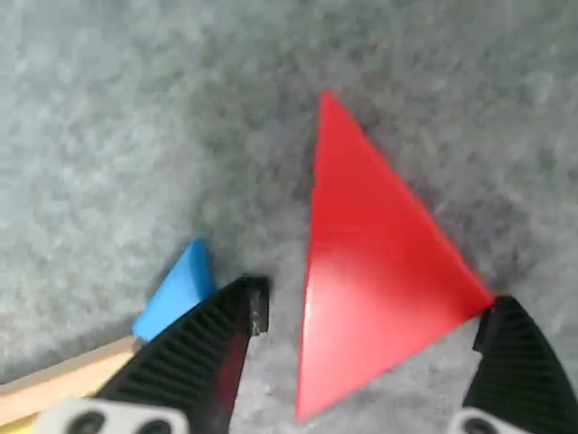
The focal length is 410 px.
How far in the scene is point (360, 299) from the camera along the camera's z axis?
109 mm

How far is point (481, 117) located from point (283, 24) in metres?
0.051

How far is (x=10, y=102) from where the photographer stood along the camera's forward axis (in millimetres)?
106

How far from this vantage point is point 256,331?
0.371ft

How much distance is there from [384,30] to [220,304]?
0.250ft

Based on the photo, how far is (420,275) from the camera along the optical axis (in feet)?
0.344

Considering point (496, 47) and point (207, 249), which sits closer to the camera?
point (496, 47)

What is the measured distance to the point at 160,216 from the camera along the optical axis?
0.370ft

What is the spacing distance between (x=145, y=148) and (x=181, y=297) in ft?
0.133

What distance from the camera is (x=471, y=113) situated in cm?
9.6

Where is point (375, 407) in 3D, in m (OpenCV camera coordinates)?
(0.025, 0.061, 0.130)

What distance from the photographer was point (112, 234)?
11.6 cm

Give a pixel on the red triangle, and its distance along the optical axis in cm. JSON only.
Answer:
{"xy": [370, 272], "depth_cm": 10.6}

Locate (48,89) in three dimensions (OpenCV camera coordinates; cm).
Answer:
(-6.3, -3.2, 10.3)

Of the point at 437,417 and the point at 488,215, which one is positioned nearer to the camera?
the point at 488,215

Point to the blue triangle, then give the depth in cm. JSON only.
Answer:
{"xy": [176, 289], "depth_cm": 10.9}

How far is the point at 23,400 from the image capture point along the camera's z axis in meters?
0.132

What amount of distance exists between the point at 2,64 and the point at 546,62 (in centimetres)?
13.1
